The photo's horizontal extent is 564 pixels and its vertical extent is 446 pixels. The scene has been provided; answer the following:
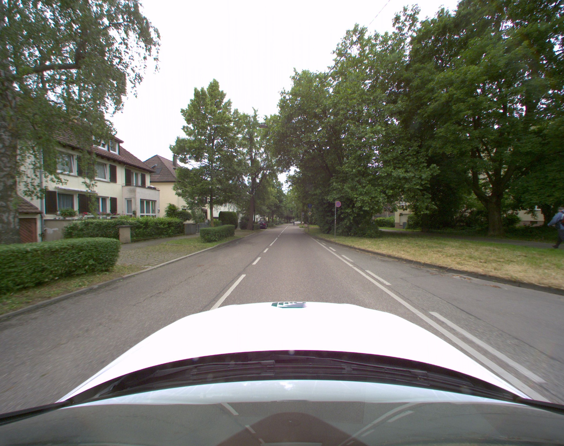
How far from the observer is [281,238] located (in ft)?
64.0

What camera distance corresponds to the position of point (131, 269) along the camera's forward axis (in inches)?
280

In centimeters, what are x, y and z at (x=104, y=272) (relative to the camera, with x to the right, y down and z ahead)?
(-521, 143, 607)

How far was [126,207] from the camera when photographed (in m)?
19.7

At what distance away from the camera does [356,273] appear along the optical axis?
6196 millimetres

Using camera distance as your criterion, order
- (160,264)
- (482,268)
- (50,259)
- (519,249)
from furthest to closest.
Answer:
(519,249) → (160,264) → (482,268) → (50,259)

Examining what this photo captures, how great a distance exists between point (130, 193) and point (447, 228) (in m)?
35.7

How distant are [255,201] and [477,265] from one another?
89.4ft

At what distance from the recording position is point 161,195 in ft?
92.2

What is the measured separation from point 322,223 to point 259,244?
888 cm

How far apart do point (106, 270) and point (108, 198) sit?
15.7 metres

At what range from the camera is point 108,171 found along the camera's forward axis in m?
18.1

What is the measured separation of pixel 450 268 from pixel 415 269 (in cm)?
93

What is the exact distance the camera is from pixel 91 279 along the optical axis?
540cm

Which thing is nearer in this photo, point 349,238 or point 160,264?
point 160,264

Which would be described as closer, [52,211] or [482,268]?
[482,268]

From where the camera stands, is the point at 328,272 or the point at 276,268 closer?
the point at 328,272

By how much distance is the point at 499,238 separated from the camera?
554 inches

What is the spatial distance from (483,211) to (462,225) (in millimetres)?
5211

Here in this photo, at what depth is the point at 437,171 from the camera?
1547cm

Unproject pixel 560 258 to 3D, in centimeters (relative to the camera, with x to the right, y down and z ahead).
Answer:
(917, 120, 705)

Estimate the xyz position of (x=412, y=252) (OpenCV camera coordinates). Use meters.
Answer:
(5.29, 1.26, 8.83)

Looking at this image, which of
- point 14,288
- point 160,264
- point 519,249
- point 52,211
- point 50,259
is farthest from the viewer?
point 52,211
